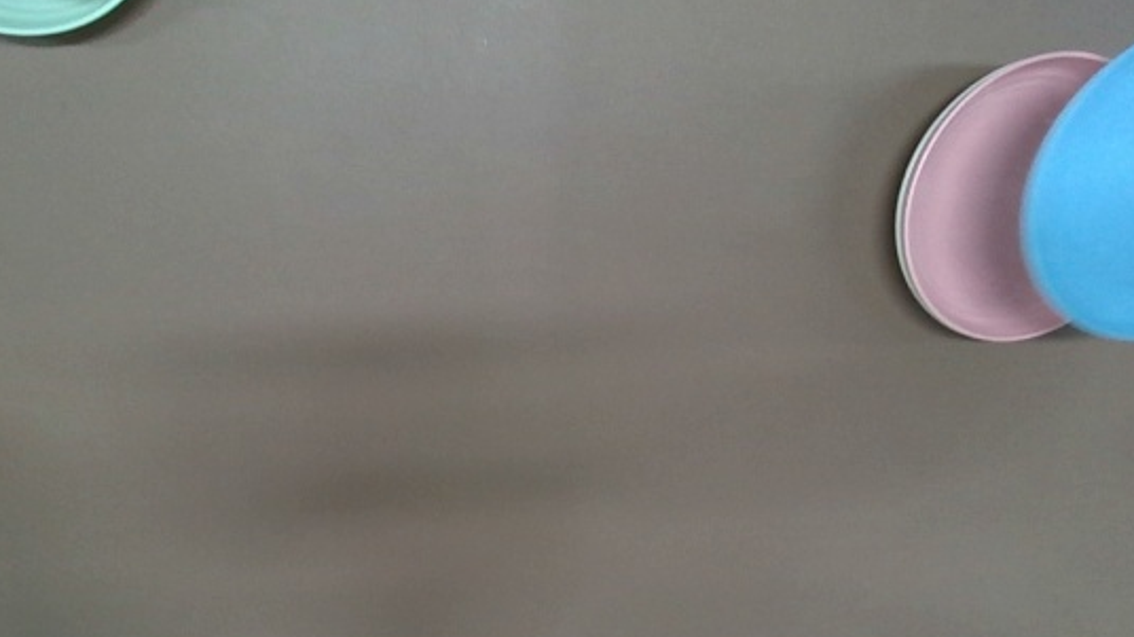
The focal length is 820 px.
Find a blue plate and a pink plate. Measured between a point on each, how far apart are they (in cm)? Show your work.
Blue plate: pixel (1099, 210), depth ≈ 57.3 cm
Pink plate: pixel (957, 225), depth ≈ 59.8 cm
Offset across the image ≈ 8.7 cm
Depth offset = 59.8 - 57.3 = 2.5 cm
Straight-line distance = sqrt(offset across the image^2 + depth offset^2) = sqrt(8.7^2 + 2.5^2) = 9.1 cm
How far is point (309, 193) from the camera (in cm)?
56.0
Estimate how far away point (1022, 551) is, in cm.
71.3
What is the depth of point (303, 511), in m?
0.64
